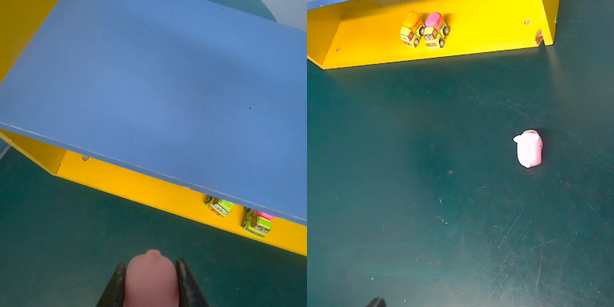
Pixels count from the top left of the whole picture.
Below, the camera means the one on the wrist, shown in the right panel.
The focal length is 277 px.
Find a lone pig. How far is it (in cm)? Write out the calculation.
Position in the image: (528, 148)
Edges: (525, 131), (533, 166)
Apparent size = √((533 - 525)² + (166 - 131)²) = 36 px
Actual size ≈ 4.2 cm
Depth = focal length · actual size / apparent size = 277 · 4.2 / 36 = 32.3 cm
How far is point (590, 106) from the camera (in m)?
0.352
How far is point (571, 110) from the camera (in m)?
0.360
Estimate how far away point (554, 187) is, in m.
0.334
